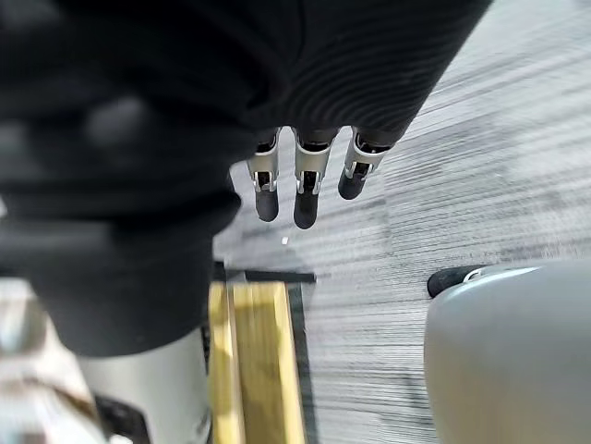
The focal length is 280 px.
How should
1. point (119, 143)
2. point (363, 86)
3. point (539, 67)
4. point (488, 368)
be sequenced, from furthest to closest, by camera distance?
point (539, 67) → point (488, 368) → point (363, 86) → point (119, 143)

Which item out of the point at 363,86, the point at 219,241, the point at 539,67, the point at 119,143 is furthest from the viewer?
the point at 219,241

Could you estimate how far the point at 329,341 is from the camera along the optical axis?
619 mm

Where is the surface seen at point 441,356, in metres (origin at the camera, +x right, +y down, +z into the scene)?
(0.087, 0.069, 0.157)

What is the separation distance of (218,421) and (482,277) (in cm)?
40.5

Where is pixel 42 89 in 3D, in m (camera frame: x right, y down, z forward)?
(-0.031, -0.018, 0.035)

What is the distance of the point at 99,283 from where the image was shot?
4.7cm

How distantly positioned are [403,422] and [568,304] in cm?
51.6

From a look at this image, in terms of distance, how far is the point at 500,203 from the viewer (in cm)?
48.5

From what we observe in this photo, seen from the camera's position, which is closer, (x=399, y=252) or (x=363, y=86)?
(x=363, y=86)

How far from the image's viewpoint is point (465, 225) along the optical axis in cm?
50.9

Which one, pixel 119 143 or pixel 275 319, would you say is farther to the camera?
pixel 275 319

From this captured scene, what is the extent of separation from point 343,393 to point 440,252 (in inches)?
13.76

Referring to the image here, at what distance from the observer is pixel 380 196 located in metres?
0.595

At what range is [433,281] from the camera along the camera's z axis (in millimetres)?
518

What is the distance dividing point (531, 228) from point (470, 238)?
8.7cm

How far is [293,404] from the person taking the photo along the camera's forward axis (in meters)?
0.542

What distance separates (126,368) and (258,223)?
2.331 feet

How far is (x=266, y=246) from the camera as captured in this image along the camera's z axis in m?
0.736

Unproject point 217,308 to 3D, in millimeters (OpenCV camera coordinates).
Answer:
(-110, 118, 440)

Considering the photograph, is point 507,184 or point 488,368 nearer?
point 488,368

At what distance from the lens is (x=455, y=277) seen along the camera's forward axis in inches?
19.51

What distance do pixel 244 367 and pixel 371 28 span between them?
63.8 cm
